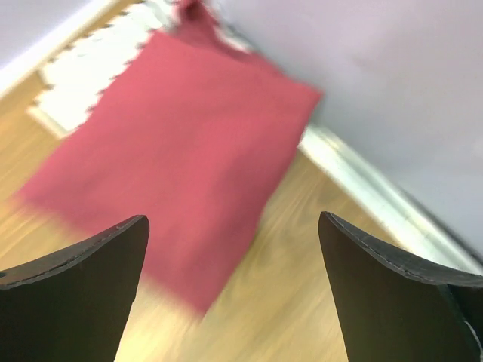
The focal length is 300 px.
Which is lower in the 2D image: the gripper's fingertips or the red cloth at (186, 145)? the gripper's fingertips
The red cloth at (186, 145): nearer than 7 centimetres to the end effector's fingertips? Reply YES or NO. NO
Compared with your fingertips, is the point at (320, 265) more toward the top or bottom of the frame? bottom
